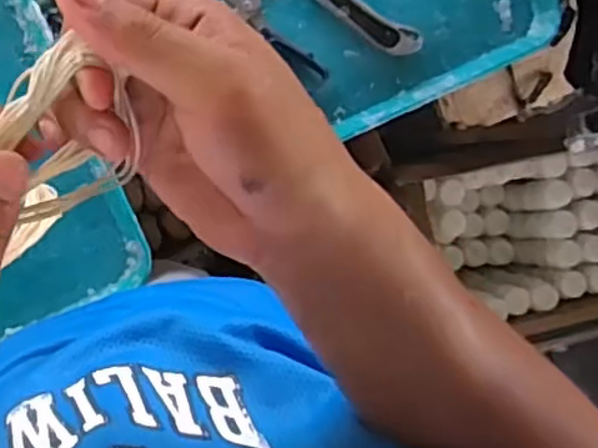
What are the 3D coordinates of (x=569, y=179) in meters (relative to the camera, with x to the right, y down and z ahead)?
(0.452, -0.082, 1.353)

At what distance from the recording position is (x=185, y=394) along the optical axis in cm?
39.8

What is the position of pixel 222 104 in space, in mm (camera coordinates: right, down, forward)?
(-25, -39, 236)

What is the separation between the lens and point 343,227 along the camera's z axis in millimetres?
276

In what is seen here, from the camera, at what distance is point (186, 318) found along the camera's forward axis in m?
0.43

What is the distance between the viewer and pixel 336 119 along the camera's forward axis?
751 mm

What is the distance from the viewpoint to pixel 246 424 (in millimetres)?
395

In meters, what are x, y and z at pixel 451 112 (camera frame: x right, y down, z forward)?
(0.231, -0.177, 1.194)

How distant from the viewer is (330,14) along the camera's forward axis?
2.361ft

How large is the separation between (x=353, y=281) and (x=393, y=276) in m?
0.01

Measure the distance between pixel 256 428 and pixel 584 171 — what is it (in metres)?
1.10

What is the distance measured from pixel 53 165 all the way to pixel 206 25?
0.251ft

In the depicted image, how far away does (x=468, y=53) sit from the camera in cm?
77.4

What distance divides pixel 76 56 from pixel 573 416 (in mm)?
284

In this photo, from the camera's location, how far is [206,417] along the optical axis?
38.8 centimetres

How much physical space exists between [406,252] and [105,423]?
169 mm

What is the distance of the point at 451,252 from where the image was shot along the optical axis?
1437 millimetres
